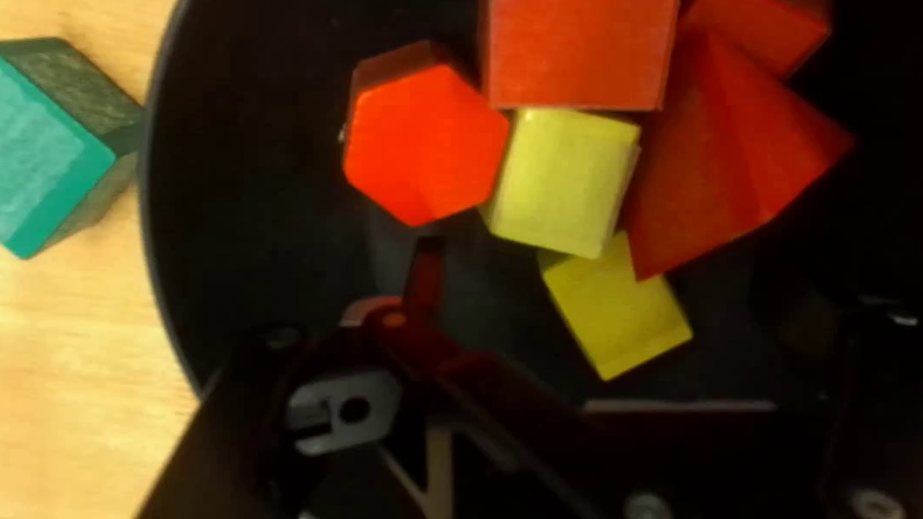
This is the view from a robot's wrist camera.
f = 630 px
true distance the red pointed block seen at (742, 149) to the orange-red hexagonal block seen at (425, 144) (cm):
6.7
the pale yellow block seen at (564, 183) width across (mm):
30
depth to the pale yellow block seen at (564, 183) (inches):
5.8
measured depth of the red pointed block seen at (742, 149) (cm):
12.7
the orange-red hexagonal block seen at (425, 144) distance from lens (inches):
5.6
